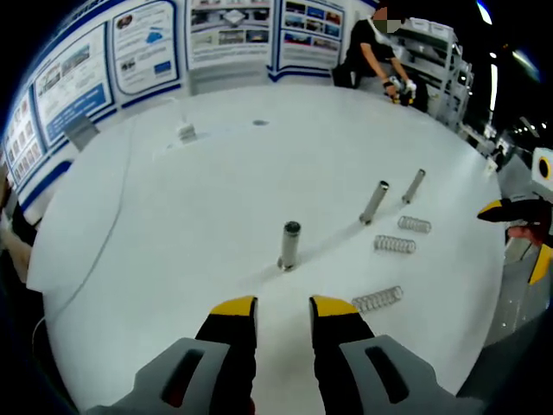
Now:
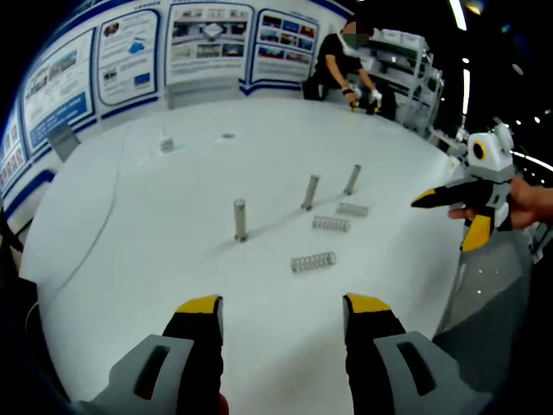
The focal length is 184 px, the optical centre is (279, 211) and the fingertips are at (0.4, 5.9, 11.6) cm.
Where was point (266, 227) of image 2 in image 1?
[316, 249]
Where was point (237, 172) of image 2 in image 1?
[273, 169]
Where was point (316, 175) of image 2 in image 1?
[385, 183]
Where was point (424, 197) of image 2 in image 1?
[490, 209]
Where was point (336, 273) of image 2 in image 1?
[401, 310]
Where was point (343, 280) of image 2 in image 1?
[408, 320]
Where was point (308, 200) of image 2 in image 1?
[369, 212]
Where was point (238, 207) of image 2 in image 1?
[289, 230]
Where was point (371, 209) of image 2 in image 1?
[432, 224]
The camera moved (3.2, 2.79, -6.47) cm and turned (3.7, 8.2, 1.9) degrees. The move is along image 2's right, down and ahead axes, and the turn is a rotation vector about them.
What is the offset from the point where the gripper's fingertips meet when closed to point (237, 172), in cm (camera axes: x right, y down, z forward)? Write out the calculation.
Same point in image 1: (273, 169)
Lens distortion: small
Without the rotation = (273, 169) rotated by (-3.7, -8.2, -1.9) degrees = (245, 181)
Shift in y = 181 - 172 = 9 px, too small to triangulate
Depth: about 32.9 cm
Right of the camera: about -7.9 cm
Down from the camera: about -7.3 cm
From the fingertips = (right, down, depth) - fingertips = (-7.9, -7.3, 32.9) - (0.4, 5.9, 11.6) = (-8.3, -13.2, 21.3) cm
Would closing now pinch that exact spot? no
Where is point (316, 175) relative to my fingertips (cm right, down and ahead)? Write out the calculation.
Same point in image 1: (385, 183)
Lens distortion: too large to triangulate
Depth: about 24.2 cm
Right of the camera = (x - centre x) * depth / focal length = (316 - 279) * 24.2 / 184 = 4.9 cm
Down from the camera = (y - centre y) * depth / focal length = (175 - 211) * 24.2 / 184 = -4.7 cm
From the fingertips = (right, down, depth) - fingertips = (4.9, -4.7, 24.2) - (0.4, 5.9, 11.6) = (4.5, -10.6, 12.6) cm
Would closing now pinch that exact spot? no
